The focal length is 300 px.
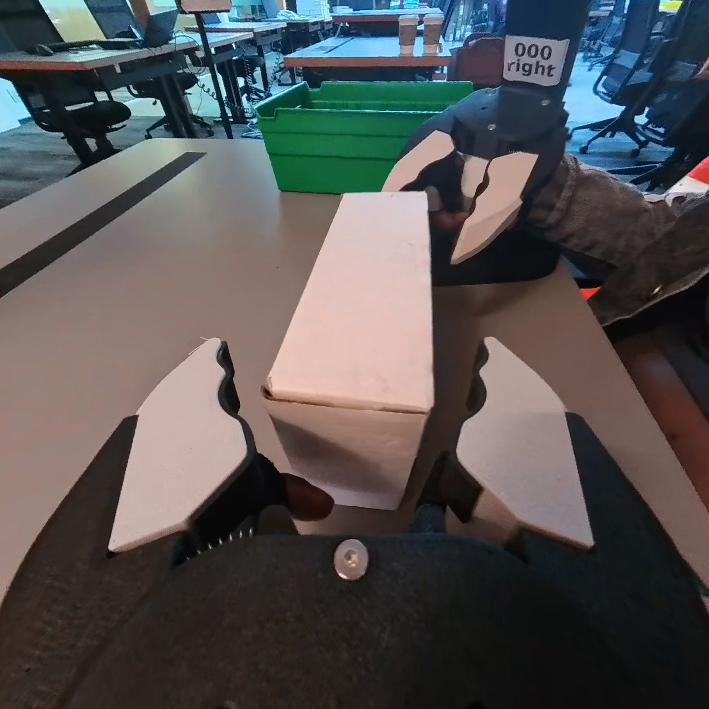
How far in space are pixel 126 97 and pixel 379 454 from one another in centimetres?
576.1

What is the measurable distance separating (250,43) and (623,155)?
4089 mm

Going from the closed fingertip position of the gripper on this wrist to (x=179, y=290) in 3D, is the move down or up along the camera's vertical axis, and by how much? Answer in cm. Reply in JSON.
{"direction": "up", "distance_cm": 5.5}

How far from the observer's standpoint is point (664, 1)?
2.634m

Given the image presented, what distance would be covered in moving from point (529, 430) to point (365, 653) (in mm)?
62

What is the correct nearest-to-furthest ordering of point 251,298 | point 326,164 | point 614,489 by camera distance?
point 614,489
point 251,298
point 326,164

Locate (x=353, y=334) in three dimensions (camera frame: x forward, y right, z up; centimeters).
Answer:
(10.4, 0.0, 0.7)

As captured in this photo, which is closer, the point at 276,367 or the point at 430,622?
the point at 430,622

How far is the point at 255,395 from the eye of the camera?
21.4 centimetres

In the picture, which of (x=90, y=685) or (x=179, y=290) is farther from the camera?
(x=179, y=290)

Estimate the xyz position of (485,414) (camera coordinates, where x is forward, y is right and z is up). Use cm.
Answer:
(8.2, 3.6, -1.7)

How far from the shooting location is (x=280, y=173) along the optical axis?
0.433 metres

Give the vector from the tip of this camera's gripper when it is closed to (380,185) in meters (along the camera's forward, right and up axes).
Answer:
(0.270, 0.037, 0.225)

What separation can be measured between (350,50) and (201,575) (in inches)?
83.38

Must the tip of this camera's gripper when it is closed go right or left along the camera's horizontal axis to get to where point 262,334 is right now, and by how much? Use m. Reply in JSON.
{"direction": "left", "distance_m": 0.078}

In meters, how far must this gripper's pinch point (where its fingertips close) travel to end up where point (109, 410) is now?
0.189

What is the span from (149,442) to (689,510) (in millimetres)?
254

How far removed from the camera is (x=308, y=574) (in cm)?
4.8

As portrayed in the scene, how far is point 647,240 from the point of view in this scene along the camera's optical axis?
296mm

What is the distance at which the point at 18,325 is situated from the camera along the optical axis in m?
0.268

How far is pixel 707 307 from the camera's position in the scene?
0.223 metres

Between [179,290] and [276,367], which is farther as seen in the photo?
[179,290]

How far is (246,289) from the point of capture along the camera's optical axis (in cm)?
29.8

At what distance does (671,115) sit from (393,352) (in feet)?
9.569

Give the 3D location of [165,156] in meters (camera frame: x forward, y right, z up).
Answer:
(0.586, -0.372, 0.390)

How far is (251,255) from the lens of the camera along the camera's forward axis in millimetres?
340

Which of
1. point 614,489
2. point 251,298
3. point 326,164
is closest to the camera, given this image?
point 614,489
